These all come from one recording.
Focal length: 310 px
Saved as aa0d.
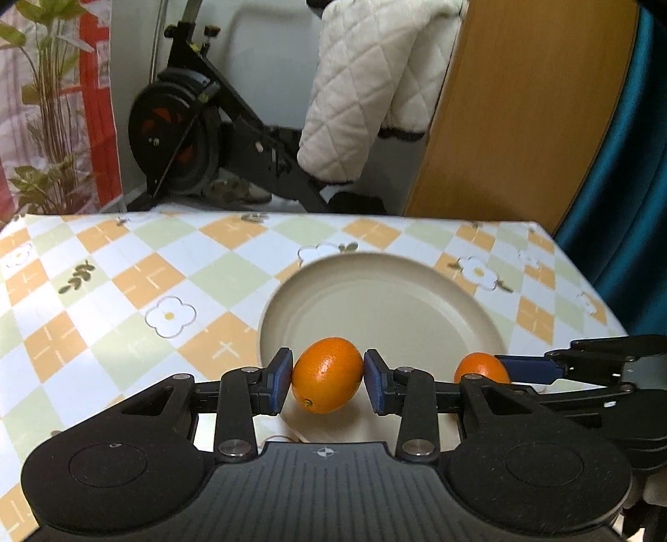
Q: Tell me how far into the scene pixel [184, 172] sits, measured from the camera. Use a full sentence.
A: Along the camera's viewing axis, pixel [184, 172] is 104cm out.
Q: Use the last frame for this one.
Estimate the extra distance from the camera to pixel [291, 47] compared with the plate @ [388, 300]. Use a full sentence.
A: The additional distance from the camera to pixel [291, 47], beyond the plate @ [388, 300], is 63cm.
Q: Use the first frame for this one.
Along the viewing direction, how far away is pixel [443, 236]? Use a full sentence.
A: The estimated depth of pixel [443, 236] from the camera is 38cm.
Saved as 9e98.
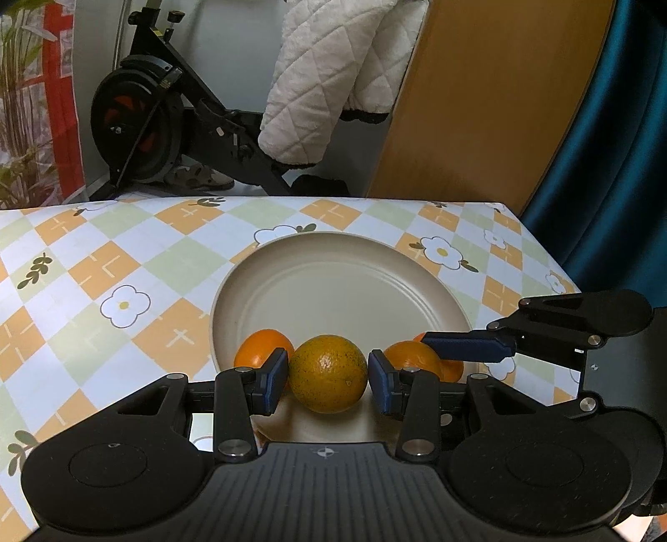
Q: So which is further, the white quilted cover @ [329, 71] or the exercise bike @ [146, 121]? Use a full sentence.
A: Given the white quilted cover @ [329, 71] and the exercise bike @ [146, 121], the farther one from the lens is the exercise bike.
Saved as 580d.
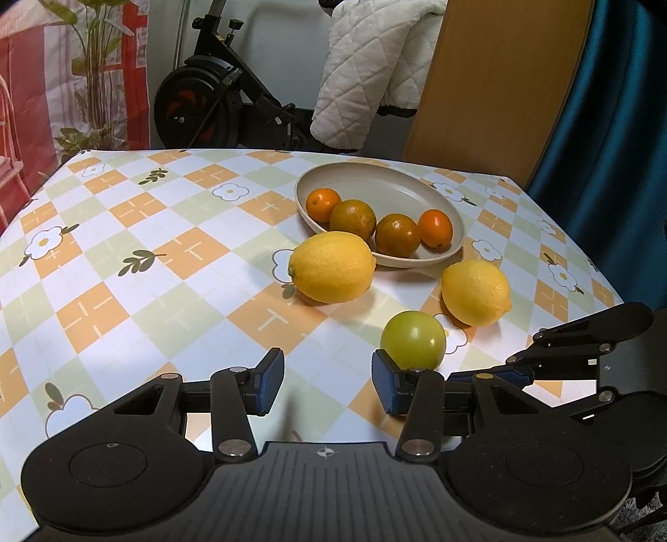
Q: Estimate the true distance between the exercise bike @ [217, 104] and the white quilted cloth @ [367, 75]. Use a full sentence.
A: The estimated distance from the white quilted cloth @ [367, 75] to the exercise bike @ [217, 104] is 64cm.
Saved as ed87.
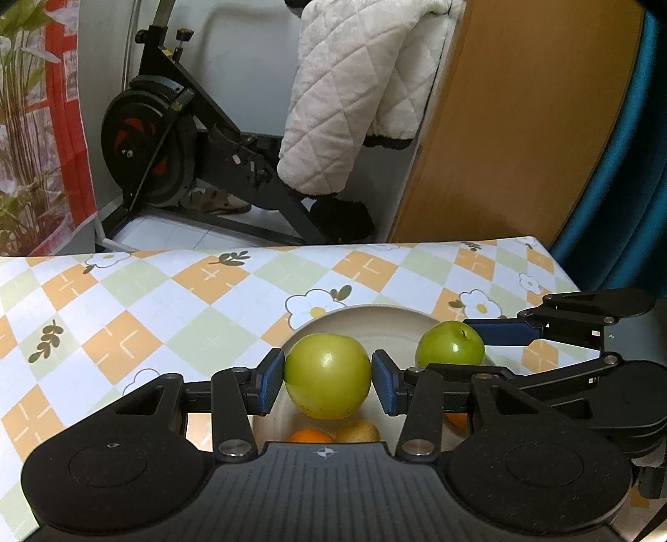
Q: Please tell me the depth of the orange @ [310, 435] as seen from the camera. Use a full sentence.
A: Looking through the camera, the orange @ [310, 435] is about 16cm away.
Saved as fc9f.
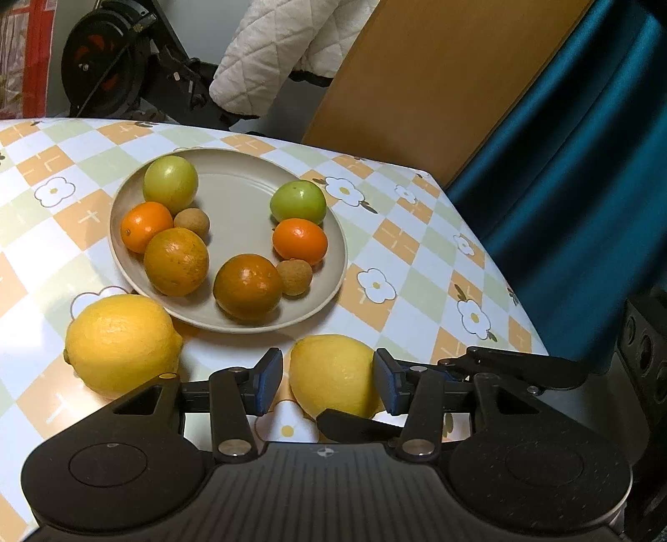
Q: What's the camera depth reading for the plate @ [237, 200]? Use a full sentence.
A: The plate @ [237, 200] sits 27cm from the camera.
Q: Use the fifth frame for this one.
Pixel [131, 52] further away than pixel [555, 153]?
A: yes
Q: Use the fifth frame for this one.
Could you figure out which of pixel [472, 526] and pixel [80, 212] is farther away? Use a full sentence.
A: Comparing pixel [472, 526] with pixel [80, 212], the object at greater depth is pixel [80, 212].
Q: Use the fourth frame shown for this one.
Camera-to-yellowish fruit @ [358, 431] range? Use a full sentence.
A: The yellowish fruit @ [358, 431] sits 17cm from the camera.
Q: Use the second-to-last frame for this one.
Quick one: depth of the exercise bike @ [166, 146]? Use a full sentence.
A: Seen from the camera, the exercise bike @ [166, 146] lies at a depth of 85cm.
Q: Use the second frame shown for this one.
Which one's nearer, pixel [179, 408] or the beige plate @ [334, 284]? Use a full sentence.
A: Of pixel [179, 408] and the beige plate @ [334, 284], the lower depth value goes to pixel [179, 408].
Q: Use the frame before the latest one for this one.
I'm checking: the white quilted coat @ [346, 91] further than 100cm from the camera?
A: no
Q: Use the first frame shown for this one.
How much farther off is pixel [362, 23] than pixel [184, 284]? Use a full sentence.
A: Measured from the camera, pixel [362, 23] sits behind pixel [184, 284] by 23cm.
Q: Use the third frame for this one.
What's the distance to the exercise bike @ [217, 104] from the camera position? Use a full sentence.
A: From where the picture was taken, the exercise bike @ [217, 104] is about 100cm away.
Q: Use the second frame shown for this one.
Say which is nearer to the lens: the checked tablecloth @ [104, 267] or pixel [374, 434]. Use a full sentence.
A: Of the checked tablecloth @ [104, 267] and pixel [374, 434], the camera is closer to pixel [374, 434].
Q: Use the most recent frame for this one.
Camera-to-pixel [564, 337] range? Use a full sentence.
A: The distance from the camera to pixel [564, 337] comes out to 45cm.
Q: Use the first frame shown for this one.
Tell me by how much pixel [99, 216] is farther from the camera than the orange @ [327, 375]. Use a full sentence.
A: The difference in camera distance, pixel [99, 216] minus the orange @ [327, 375], is 18cm.
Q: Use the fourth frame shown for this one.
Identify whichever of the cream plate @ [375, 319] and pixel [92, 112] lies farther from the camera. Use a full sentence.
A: Between pixel [92, 112] and the cream plate @ [375, 319], the one that lies farther from the camera is pixel [92, 112].
